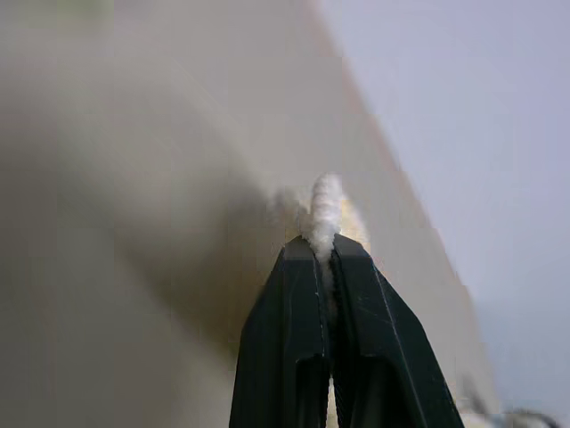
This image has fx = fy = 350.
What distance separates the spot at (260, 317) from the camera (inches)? 2.6 in.
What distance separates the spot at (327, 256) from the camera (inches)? 3.2 in.
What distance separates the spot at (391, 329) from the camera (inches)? 2.5 in.
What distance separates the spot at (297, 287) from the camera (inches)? 2.7 in.
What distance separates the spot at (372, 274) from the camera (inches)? 2.8 in.
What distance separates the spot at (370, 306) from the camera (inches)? 2.6 in.
